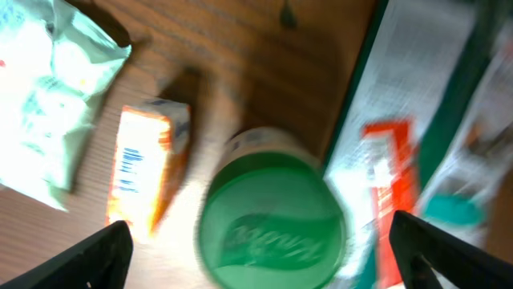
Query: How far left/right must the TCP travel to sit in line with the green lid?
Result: 0.7cm right
